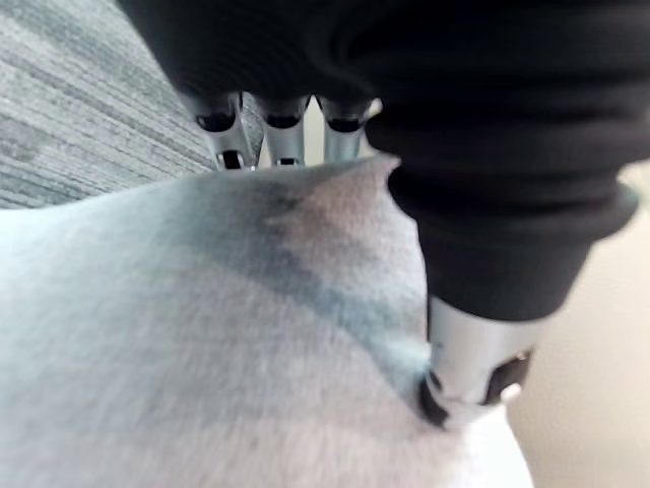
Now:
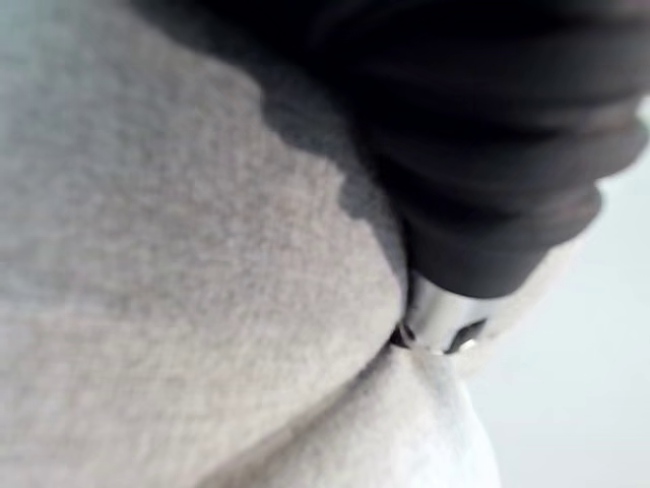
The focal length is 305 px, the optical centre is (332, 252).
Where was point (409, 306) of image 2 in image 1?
on the gripper
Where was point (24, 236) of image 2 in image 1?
out of view
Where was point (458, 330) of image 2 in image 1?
on the gripper
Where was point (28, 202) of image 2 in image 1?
out of view
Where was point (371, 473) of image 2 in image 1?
out of view
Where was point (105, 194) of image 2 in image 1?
out of view
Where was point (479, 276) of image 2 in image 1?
on the gripper
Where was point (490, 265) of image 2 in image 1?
on the gripper
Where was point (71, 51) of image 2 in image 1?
out of view
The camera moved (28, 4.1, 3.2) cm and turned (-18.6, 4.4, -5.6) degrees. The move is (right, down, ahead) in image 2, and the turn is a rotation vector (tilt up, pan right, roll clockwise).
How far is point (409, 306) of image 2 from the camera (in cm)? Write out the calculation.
In image 1: it moves with the camera, so can't triangulate
Depth by eye ≈ 8.1 cm
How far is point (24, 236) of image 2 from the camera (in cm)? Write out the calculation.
In image 1: out of view, so can't triangulate
Depth by eye ≈ 4.8 cm
